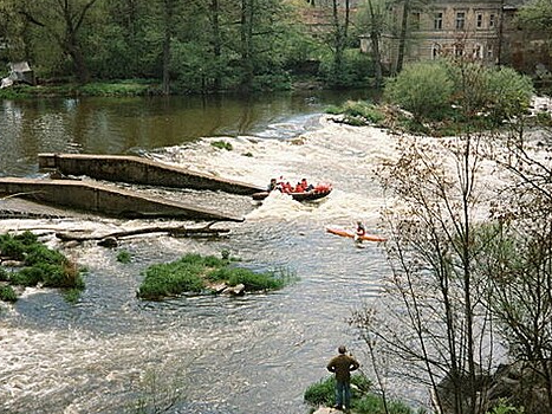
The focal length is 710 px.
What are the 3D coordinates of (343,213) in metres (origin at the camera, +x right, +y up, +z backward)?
(2.11, -0.20, -22.11)

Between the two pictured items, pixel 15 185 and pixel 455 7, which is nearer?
pixel 15 185

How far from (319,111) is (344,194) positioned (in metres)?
21.5

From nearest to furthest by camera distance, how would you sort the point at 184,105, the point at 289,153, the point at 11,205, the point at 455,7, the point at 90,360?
the point at 90,360 < the point at 11,205 < the point at 289,153 < the point at 184,105 < the point at 455,7

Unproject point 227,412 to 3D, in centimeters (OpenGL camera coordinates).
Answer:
(-78, -331, -1145)

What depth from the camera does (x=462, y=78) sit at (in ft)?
33.9

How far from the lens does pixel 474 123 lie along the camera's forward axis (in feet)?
40.6

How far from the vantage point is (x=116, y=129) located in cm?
3574

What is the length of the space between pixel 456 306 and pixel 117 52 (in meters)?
46.7

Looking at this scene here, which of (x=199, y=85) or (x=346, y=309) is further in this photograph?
(x=199, y=85)

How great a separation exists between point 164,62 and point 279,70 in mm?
10216

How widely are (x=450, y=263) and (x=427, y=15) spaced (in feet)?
168

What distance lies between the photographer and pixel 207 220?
70.2 ft

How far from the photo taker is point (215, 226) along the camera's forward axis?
2083 cm

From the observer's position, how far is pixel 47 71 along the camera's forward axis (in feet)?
177

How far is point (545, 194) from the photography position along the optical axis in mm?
9749

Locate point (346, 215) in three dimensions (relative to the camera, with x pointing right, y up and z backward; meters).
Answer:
(2.19, -0.27, -21.82)

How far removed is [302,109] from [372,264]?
2978 centimetres

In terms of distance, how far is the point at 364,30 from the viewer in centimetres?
5764

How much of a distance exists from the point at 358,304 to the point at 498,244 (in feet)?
16.3

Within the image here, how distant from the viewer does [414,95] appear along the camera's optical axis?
38601mm

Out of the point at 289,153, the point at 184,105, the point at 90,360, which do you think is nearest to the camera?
the point at 90,360

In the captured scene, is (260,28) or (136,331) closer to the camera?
(136,331)
